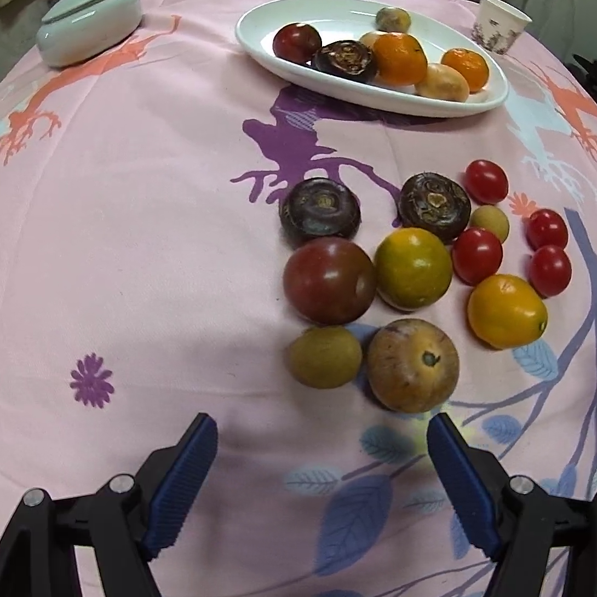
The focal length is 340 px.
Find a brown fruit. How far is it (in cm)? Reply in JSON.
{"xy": [413, 365], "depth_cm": 13.0}
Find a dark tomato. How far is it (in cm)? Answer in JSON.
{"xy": [329, 280], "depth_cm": 13.4}
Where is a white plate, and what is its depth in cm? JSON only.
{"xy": [262, 40], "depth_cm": 22.1}
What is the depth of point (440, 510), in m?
0.14
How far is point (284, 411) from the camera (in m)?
0.15
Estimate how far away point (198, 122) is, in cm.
19.1
